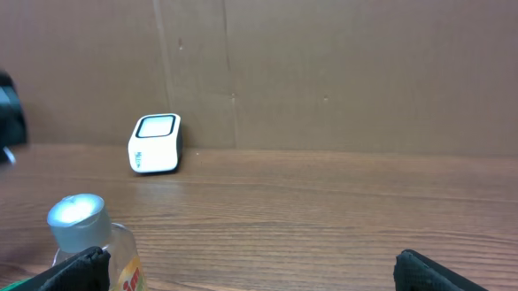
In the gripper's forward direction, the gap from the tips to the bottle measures 64 millimetres.
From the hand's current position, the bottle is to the left.
